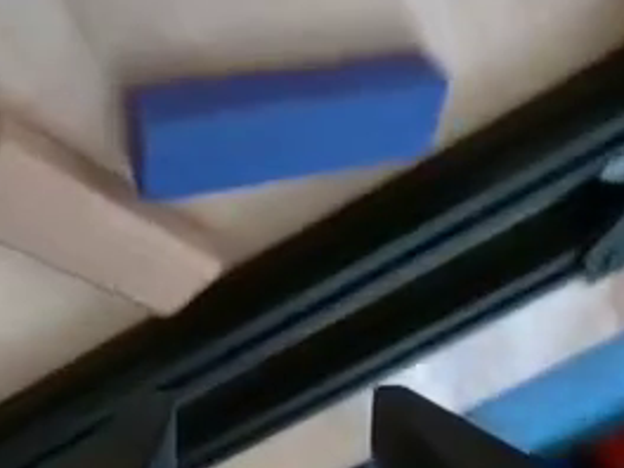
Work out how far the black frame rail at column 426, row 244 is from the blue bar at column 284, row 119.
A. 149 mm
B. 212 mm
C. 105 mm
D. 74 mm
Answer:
D. 74 mm
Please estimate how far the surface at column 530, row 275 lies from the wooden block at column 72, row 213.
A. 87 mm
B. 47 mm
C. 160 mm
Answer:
C. 160 mm
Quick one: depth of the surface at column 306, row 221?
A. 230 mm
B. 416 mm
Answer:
A. 230 mm
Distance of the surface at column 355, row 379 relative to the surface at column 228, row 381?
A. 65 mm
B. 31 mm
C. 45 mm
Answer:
C. 45 mm
